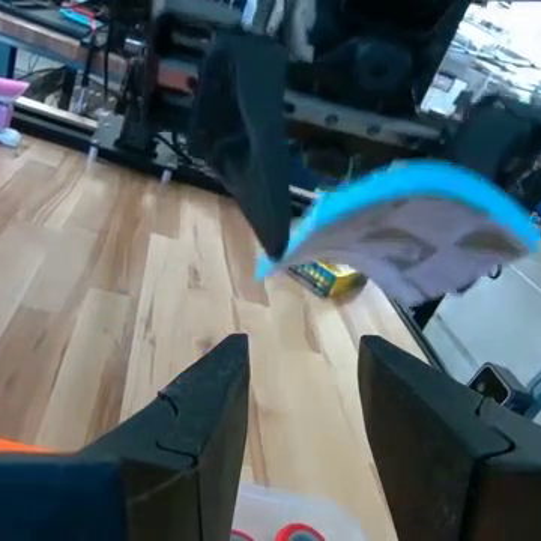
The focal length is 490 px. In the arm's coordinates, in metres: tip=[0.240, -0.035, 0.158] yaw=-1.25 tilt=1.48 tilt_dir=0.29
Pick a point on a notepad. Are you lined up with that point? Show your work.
Notepad: pixel (420, 223)
Going straight down, the gripper lands: below the image
Error right in the image ≈ 0.023 m
Error up in the image ≈ 0.038 m
Image right, in the arm's axes = (cos(yaw), sin(yaw)) = (cos(-1.25), sin(-1.25)) = (0.315, -0.949)
Image up, in the arm's axes = (-sin(yaw), cos(yaw)) = (0.949, 0.315)
Move = error right * image right + error up * image up = 0.023 * (0.315, -0.949) + 0.038 * (0.949, 0.315) = (0.043, -0.010) m
New position = tip + move = (0.240, -0.035) + (0.043, -0.010) = (0.283, -0.045) m
Length of the move = sqrt(0.043^2 + (-0.010)^2) = 0.044 m
Lined up (within 0.02 m)? 0.044 >= 0.02, so no
